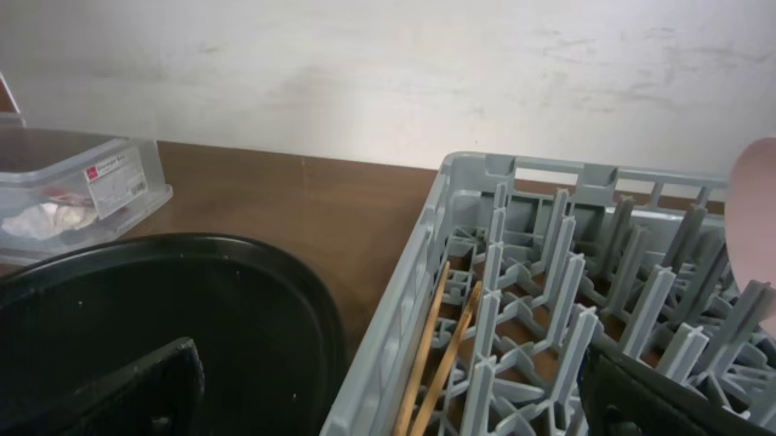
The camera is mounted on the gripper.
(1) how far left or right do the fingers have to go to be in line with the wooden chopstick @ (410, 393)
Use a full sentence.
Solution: Seen from the wrist camera, the wooden chopstick @ (410, 393) is offset from the fingertips by 1.6 cm right.
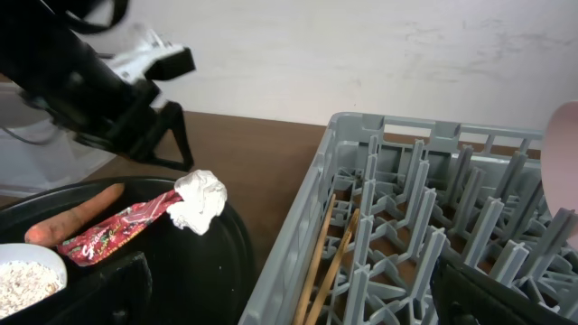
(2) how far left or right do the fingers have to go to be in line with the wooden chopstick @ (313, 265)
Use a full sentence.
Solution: Seen from the wrist camera, the wooden chopstick @ (313, 265) is offset from the fingertips by 2.5 cm right.
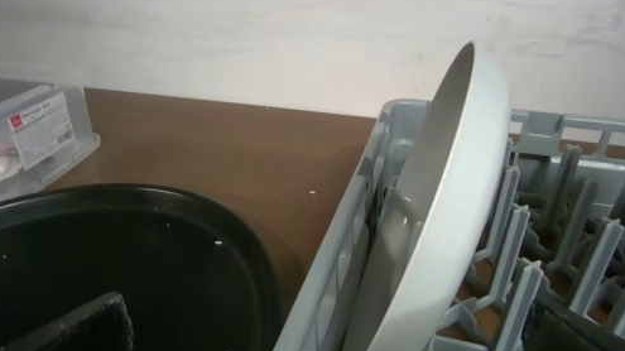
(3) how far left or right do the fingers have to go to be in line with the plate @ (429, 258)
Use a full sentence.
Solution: Seen from the wrist camera, the plate @ (429, 258) is offset from the fingertips by 3.8 cm right.
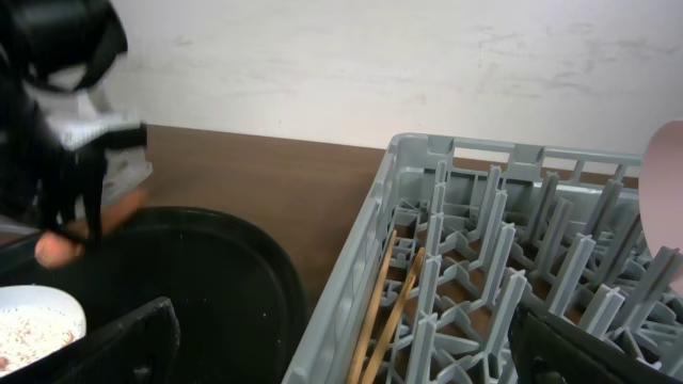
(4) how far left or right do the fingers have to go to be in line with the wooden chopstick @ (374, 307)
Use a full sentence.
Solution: Seen from the wrist camera, the wooden chopstick @ (374, 307) is offset from the fingertips by 2.8 cm right.
